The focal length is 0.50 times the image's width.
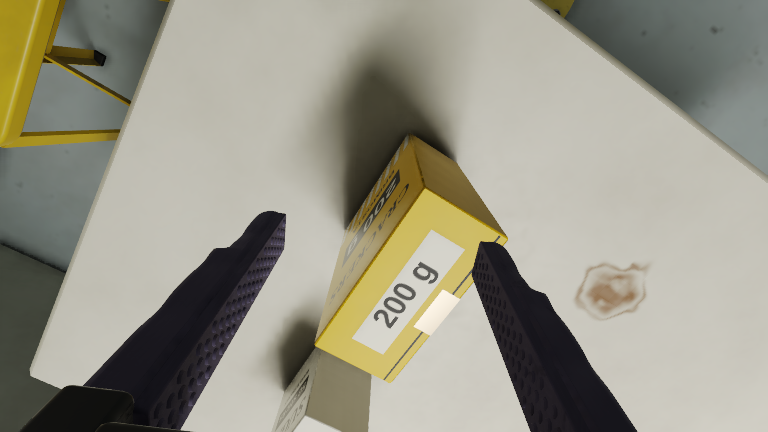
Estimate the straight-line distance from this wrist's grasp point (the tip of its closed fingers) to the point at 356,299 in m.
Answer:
0.090

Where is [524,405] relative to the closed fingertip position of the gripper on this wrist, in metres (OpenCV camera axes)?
(0.038, 0.037, -0.065)

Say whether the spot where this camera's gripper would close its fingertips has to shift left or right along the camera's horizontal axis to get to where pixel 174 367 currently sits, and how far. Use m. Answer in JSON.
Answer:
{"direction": "left", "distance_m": 0.041}

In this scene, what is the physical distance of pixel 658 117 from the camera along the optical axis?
0.389 metres

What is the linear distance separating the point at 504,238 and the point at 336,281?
5.49 inches

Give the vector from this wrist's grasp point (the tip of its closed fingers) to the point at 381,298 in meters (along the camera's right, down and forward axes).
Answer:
(0.000, 0.039, 0.078)

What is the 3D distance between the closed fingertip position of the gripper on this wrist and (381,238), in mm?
78

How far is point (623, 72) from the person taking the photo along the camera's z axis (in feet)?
1.230

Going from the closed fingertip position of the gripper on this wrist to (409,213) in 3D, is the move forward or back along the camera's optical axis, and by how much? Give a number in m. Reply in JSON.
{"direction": "forward", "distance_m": 0.058}

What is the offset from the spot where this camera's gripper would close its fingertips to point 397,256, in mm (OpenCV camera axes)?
(9, 12, 68)

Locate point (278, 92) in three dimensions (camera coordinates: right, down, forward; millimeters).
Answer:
(-103, -121, 386)

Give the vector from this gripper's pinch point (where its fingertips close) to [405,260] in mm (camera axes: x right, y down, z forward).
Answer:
(14, 14, 69)

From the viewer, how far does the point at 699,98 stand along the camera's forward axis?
1.085 metres

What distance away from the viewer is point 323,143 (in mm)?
403

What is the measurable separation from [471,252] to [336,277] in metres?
0.128

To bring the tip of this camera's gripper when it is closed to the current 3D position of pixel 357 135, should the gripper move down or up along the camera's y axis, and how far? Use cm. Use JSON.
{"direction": "up", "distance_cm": 9.4}

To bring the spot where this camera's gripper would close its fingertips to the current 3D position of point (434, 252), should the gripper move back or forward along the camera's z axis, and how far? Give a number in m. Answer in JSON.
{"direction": "forward", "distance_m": 0.066}

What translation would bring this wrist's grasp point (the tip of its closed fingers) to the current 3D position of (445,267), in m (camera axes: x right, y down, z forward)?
(0.038, 0.019, 0.070)

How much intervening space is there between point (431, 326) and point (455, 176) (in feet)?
0.412

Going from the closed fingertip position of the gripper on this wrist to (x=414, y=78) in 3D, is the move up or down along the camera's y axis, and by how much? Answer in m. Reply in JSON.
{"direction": "up", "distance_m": 0.144}
